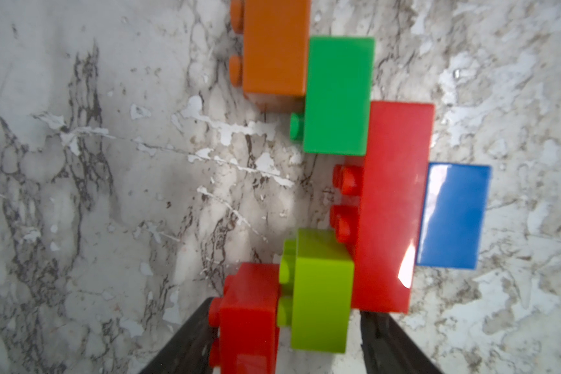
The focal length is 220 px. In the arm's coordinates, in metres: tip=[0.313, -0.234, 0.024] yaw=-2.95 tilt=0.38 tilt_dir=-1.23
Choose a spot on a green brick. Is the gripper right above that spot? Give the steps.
Green brick: at (320, 271)
Going straight down, the gripper lands at: (288, 306)
Gap right in the image ≈ 0.011 m
Gap up in the image ≈ 0.027 m
Image right, in the arm's axes = (cos(yaw), sin(yaw)) = (cos(-2.95), sin(-2.95)) = (-0.982, -0.190)
Image up, in the arm's axes = (-sin(yaw), cos(yaw)) = (0.190, -0.982)
Move = gap right * image right + gap up * image up = 0.011 * (-0.982, -0.190) + 0.027 * (0.190, -0.982) = (-0.006, -0.029) m
New position = tip + move = (0.313, -0.234) + (-0.006, -0.029) = (0.307, -0.263) m
Length of the move = sqrt((-0.006)^2 + (-0.029)^2) = 0.030 m
Lined up (within 0.02 m)? 0.030 >= 0.02, so no
